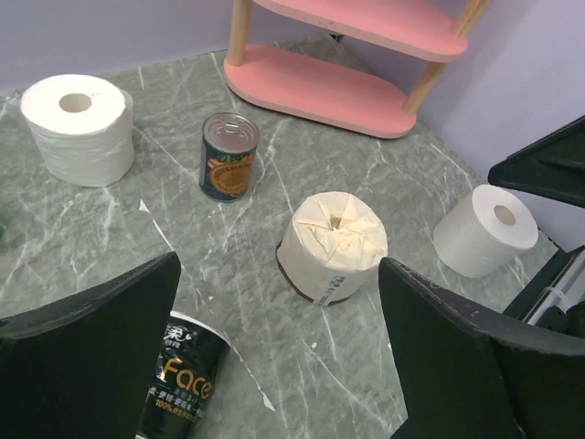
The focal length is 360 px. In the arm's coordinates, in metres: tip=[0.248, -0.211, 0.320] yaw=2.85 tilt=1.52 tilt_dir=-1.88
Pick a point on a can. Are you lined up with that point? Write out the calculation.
Can: pixel (230, 136)
Where the gripper would land, going straight down: (214, 397)
Offset right in the picture ≈ -0.028 m, after correcting for the viewing angle (in raw pixels, the point is right of the landing spot)
Offset up in the picture ≈ 0.285 m
Picture right, in the arm's axes = (cos(yaw), sin(yaw)) = (cos(2.85), sin(2.85)) = (-0.958, 0.287)
Picture up, in the arm's axes = (-sin(yaw), cos(yaw)) = (-0.287, -0.958)
Move = offset right × picture right + offset up × picture up = -0.028 × (-0.958, 0.287) + 0.285 × (-0.287, -0.958) = (-0.055, -0.281) m
New position = tip + move = (0.248, -0.211) + (-0.055, -0.281) = (0.193, -0.492) m
Distance to move = √((-0.055)² + (-0.281)²) = 0.286 m
Lined up (within 0.02 m)? 0.286 ≥ 0.02, so no
